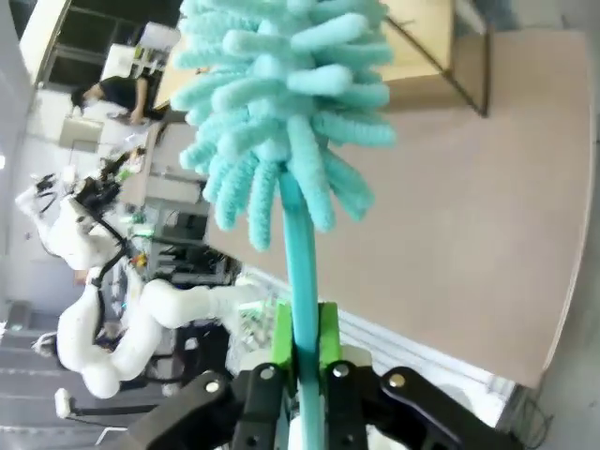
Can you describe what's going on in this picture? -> A gripper with black and bright green parts is holding a turquoise duster with a fluffy, finger-like head. Behind it are a large brownish tabletop, a white robot arm and a cluttered workspace, all seen tilted on their side. A person in dark clothing is leaning over in the background.
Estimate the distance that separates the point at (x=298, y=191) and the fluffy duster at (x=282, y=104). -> About 0.1 feet.
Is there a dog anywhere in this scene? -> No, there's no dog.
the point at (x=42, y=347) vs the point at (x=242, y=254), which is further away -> The point at (x=42, y=347).
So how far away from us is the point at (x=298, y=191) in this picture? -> About 0.4 feet.
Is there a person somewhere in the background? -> Yes, at the upper left.
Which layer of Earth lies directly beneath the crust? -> The mantle.
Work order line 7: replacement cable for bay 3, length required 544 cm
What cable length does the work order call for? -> The work order calls for 544 cm of cable.
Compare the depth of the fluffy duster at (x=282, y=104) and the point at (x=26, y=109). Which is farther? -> The point at (x=26, y=109).
